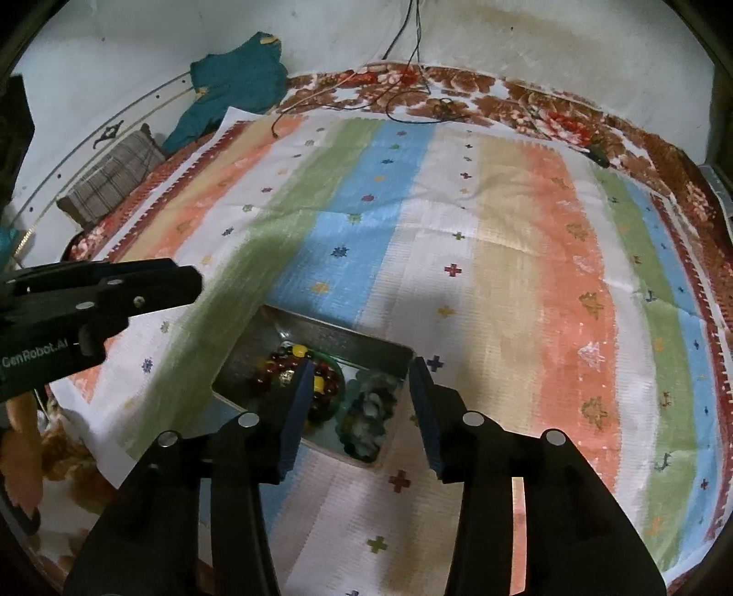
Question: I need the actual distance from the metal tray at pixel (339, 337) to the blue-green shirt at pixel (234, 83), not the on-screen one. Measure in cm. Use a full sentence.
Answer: The straight-line distance between the metal tray at pixel (339, 337) and the blue-green shirt at pixel (234, 83) is 98.6 centimetres.

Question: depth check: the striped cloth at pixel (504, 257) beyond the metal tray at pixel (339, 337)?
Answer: yes

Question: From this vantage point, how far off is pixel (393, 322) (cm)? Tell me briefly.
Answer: Pixel (393, 322) has a depth from the camera of 28.6 centimetres.

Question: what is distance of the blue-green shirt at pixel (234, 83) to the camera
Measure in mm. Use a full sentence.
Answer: In this image, the depth of the blue-green shirt at pixel (234, 83) is roughly 671 millimetres.

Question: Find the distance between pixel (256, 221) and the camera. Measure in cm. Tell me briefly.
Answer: The range from the camera to pixel (256, 221) is 39.7 centimetres.

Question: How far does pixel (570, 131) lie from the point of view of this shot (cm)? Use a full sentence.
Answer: Relative to the camera, pixel (570, 131) sits at a depth of 51.6 centimetres.

